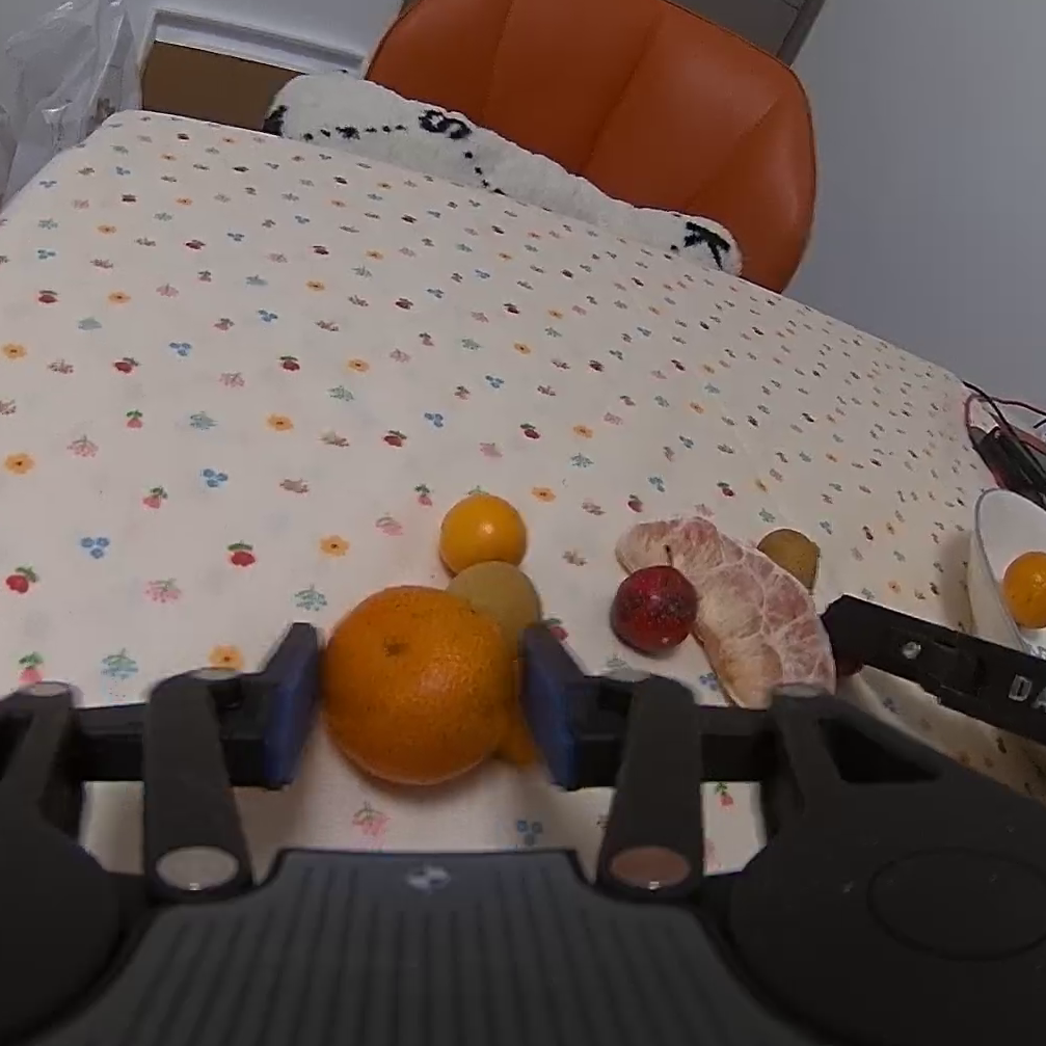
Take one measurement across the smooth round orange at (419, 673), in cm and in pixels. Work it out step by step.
True size ≈ 4.0 cm
Opposite edges: (419, 586), (419, 784)
Apparent size = 784 − 586 = 198 px
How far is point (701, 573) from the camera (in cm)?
23.1
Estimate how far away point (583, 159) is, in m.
0.779
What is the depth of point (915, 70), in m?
1.148
